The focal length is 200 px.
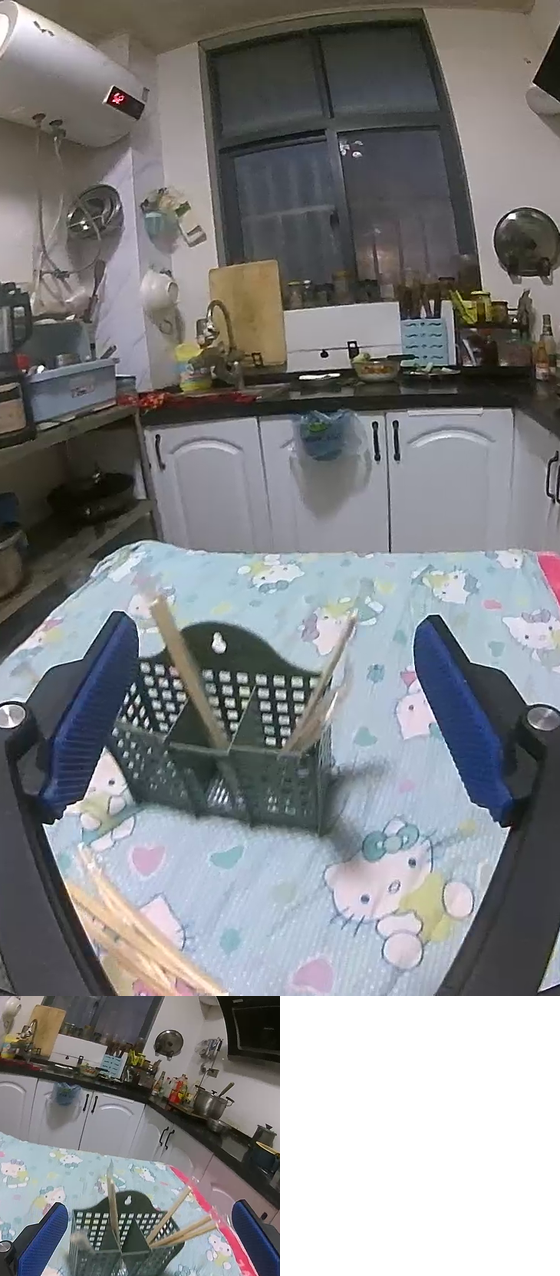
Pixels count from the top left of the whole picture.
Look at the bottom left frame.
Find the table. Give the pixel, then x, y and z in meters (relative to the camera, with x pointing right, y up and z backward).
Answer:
(16, 1190), at (-0.302, -0.126, -0.410)

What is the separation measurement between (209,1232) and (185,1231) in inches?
10.36

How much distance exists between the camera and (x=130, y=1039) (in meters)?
1.918

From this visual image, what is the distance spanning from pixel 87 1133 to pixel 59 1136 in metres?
0.217

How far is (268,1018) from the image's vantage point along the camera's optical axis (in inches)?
37.20

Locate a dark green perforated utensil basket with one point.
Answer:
(122, 1244)

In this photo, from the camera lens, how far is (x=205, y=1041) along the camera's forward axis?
186.0 centimetres

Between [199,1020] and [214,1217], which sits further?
[199,1020]

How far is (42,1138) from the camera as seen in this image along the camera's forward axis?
1.385 meters

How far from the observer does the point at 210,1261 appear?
0.391 m

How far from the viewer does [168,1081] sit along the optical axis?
1917 millimetres

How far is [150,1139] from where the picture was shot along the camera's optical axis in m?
1.389

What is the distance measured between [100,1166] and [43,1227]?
0.600 metres

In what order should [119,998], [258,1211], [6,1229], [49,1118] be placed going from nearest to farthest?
[6,1229] → [258,1211] → [49,1118] → [119,998]

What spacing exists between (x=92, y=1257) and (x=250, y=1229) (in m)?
0.229

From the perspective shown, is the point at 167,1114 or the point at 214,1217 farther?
the point at 167,1114

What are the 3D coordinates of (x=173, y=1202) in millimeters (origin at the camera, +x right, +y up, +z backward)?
(104, -206, -598)

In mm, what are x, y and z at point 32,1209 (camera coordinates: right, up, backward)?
(-241, -159, -379)

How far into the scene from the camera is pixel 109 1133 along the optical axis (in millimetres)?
1539
